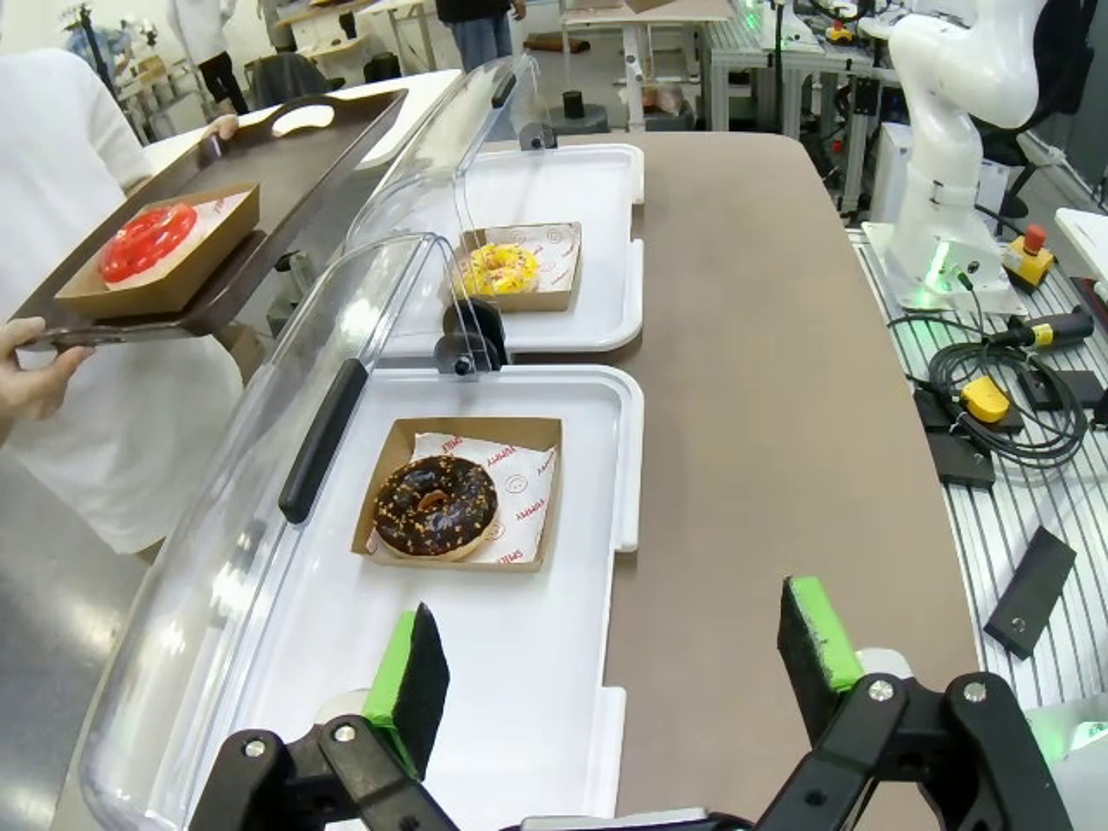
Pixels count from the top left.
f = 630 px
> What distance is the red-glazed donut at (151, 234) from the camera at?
Roughly 37.2 cm.
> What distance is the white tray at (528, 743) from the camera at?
Roughly 35.3 cm.
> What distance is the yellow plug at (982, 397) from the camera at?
Roughly 63.3 cm.
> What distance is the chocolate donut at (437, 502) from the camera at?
Roughly 45.2 cm.
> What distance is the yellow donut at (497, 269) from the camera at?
Roughly 65.2 cm.
